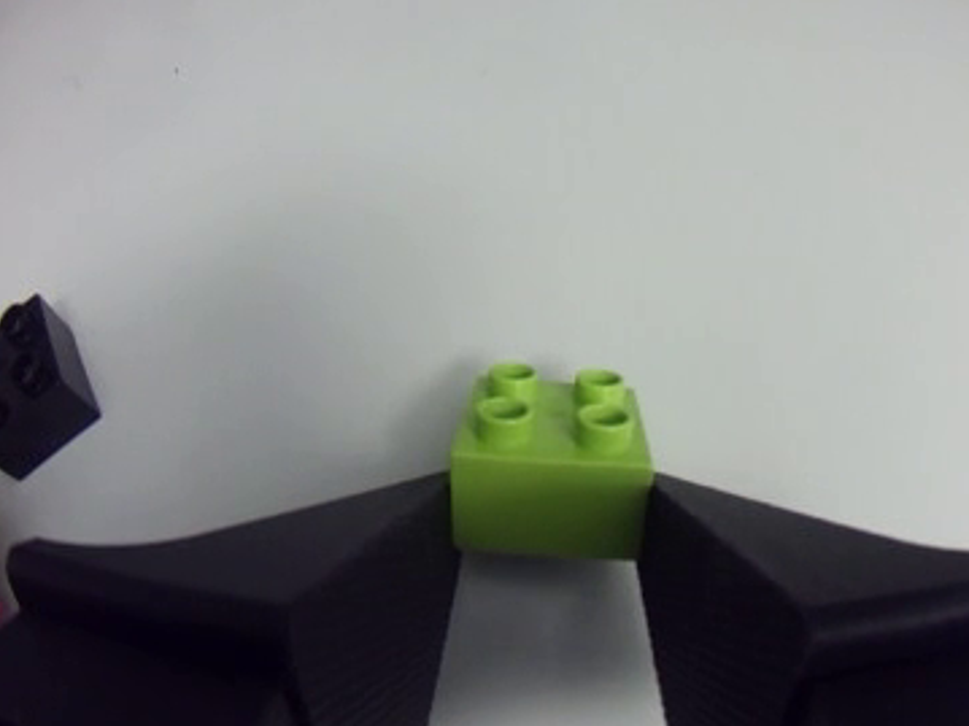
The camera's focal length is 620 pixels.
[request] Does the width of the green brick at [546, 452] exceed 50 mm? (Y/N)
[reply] N
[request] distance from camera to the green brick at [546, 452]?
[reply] 10.3 cm from the camera.
